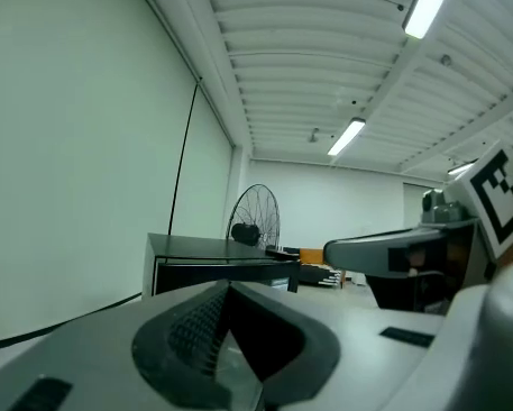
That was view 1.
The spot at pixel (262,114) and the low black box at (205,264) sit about 2956 millimeters from each other.
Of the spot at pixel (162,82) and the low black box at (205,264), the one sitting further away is the spot at pixel (162,82).
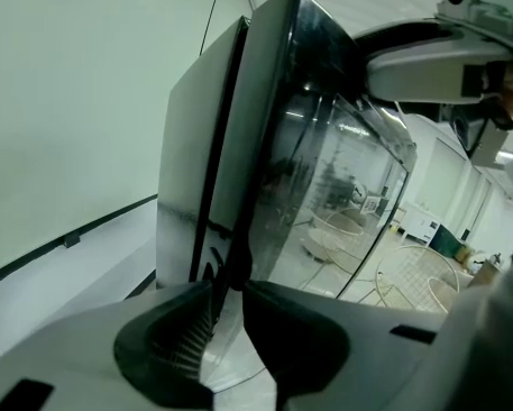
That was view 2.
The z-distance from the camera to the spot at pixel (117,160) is 598 millimeters.
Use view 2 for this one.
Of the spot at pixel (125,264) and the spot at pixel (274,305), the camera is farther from the spot at pixel (125,264).
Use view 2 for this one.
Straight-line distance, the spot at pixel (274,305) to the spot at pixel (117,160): 864 millimeters.
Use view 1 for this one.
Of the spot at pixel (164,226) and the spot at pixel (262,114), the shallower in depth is the spot at pixel (164,226).
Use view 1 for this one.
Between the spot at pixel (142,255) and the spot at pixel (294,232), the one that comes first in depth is the spot at pixel (142,255).
